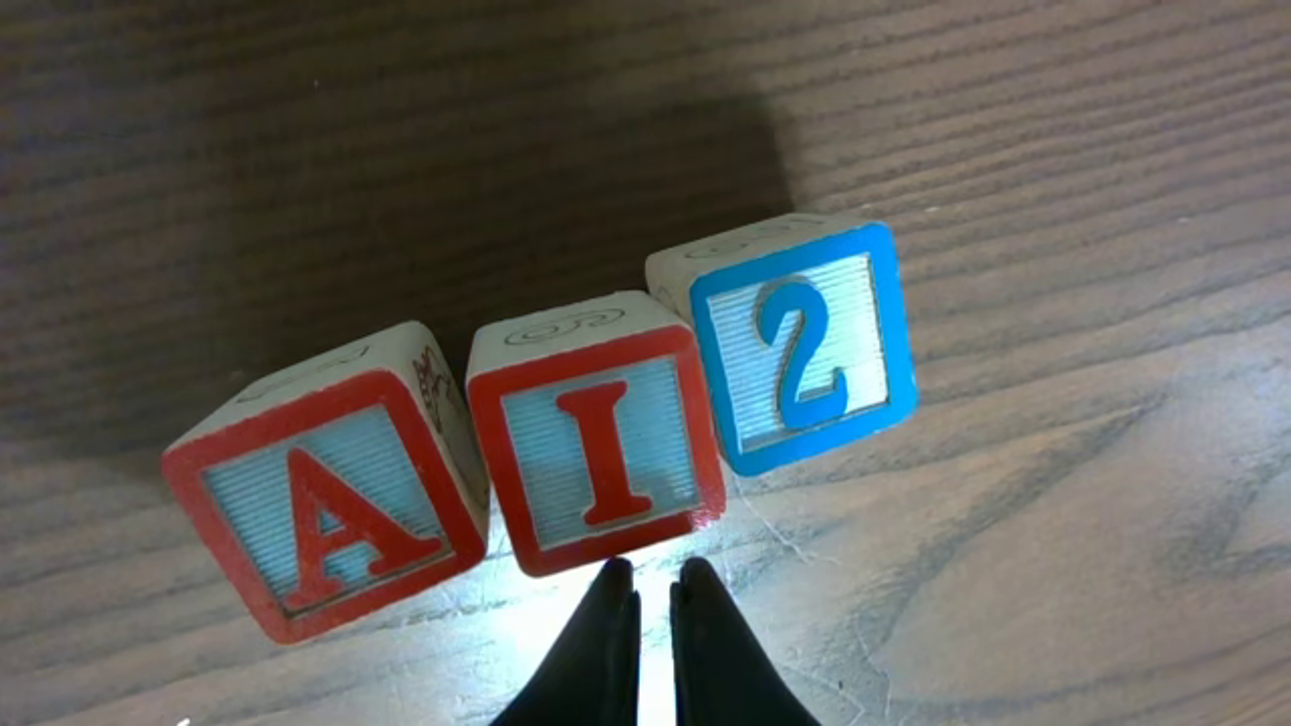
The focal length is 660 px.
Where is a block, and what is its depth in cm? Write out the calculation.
Position in the image: (585, 376)
Edges: (484, 457), (707, 403)
Span in pixels = sqrt((707 - 484)^2 + (457 - 403)^2) = 229 px
Actual span: about 3.0 cm
Depth = focal length * actual span / span in pixels = 660 * 3.0 / 229 = 8.6 cm
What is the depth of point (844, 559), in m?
0.14
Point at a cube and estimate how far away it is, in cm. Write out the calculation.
Position in the image: (781, 285)
Edges: (704, 364), (903, 298)
Span in pixels = sqrt((903 - 704)^2 + (364 - 298)^2) = 210 px
Actual span: about 2.9 cm
Depth = focal length * actual span / span in pixels = 660 * 2.9 / 210 = 9.1 cm
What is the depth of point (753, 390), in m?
0.09
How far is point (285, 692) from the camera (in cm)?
11.7
